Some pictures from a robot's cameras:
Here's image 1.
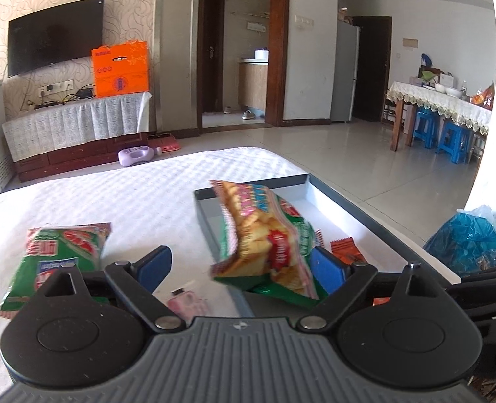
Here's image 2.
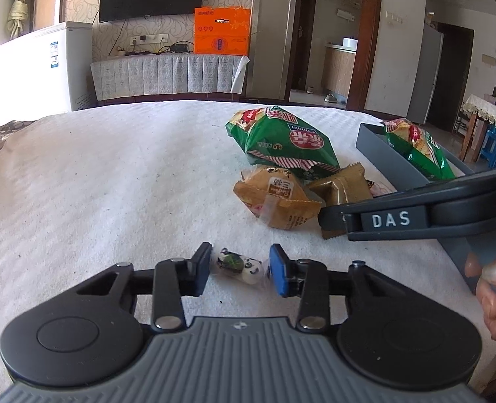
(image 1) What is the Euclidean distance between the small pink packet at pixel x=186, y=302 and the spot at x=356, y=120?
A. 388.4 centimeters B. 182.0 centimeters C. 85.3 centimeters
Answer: A
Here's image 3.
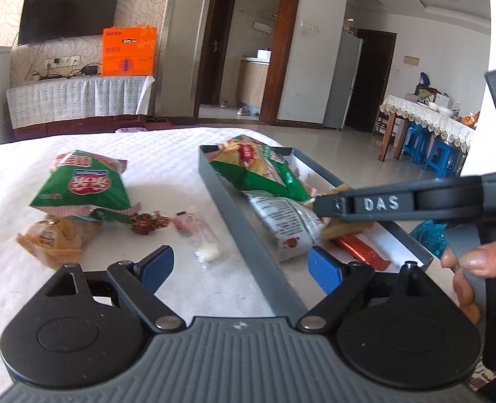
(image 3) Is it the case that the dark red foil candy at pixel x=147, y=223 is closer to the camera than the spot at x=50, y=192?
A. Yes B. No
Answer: B
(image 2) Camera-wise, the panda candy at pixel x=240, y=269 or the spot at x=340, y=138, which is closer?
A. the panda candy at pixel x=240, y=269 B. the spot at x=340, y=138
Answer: A
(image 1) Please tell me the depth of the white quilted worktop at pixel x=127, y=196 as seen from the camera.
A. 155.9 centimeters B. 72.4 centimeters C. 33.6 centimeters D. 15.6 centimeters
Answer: C
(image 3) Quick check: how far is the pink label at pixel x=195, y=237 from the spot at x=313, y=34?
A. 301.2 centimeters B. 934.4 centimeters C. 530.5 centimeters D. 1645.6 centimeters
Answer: A
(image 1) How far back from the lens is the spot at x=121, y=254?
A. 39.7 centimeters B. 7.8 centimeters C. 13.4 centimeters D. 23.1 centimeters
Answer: D
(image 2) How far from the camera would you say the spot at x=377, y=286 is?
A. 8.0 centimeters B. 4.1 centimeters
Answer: A
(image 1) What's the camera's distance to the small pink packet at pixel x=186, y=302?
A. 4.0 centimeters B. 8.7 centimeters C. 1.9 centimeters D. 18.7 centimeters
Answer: D
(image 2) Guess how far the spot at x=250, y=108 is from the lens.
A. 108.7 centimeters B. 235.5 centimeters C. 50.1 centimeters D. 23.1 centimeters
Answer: C
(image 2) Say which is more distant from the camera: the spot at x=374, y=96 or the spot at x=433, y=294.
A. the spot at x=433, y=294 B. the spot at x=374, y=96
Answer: B
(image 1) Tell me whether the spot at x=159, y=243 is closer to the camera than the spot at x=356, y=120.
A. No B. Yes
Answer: B
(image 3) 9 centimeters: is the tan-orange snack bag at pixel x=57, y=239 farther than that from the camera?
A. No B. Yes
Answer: B
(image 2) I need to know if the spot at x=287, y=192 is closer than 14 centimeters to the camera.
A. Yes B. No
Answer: B
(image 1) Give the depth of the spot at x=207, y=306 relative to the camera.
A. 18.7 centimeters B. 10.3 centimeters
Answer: A
